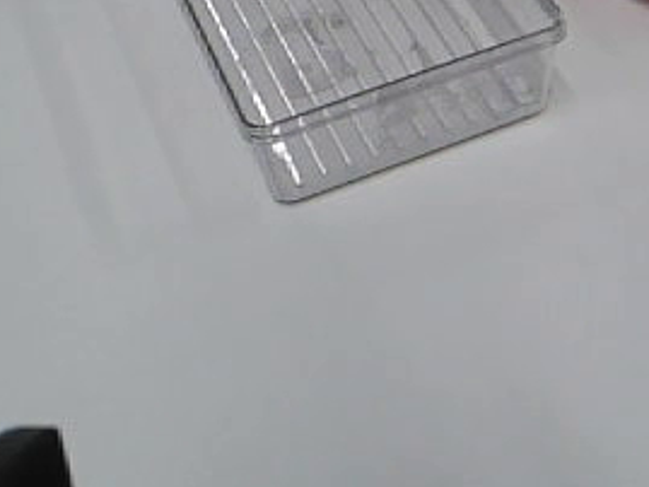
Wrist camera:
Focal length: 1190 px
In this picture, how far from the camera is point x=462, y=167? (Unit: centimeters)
approx. 47.8 cm
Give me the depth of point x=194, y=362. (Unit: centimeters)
approx. 43.5 cm
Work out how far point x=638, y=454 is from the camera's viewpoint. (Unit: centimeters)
approx. 38.9 cm
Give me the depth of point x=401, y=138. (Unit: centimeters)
approx. 46.9 cm
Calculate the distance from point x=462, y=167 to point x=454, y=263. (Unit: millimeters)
approx. 49 mm
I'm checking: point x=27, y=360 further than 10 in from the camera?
yes
